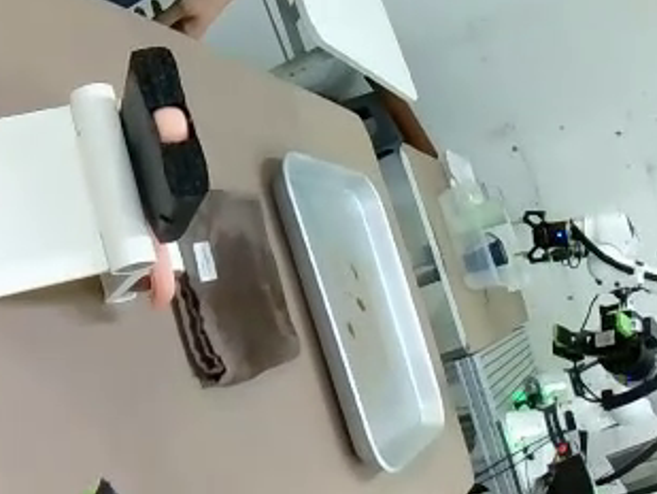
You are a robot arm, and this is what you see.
**Find which of point (300,288) and point (41,3) lies farther from the camera.**
Point (300,288).

**What's the distance to point (451,15) from the camera position? I need it in metres.**
Approx. 3.87 m.

**Where along the depth axis is point (143,350), counting from the camera? I need it in metres.**
Approx. 0.52 m.

**Which lies at a shorter distance from the camera: point (609,58) or point (436,280)?**
Point (436,280).

**What's the distance to point (492,150) from the camera position? I need it in metres.**
Approx. 3.87 m.

